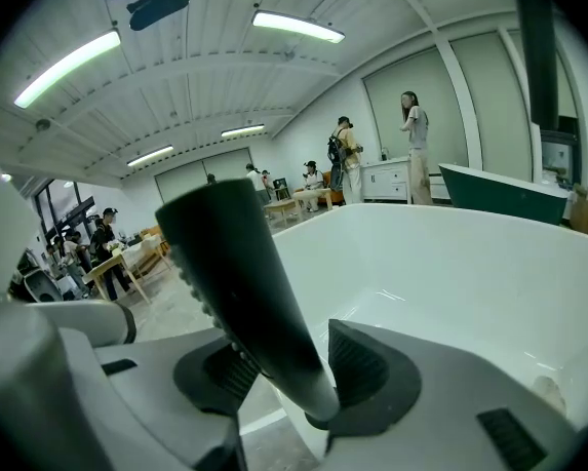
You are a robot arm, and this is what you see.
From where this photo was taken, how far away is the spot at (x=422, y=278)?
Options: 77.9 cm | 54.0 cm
54.0 cm

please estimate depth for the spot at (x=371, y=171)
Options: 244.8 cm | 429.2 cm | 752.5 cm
244.8 cm

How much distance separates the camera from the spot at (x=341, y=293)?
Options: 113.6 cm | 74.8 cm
74.8 cm

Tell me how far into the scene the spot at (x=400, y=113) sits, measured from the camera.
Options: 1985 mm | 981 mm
1985 mm

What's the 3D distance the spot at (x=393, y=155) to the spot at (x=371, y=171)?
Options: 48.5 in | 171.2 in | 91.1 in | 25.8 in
25.8 in

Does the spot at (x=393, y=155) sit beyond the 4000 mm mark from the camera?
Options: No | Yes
No

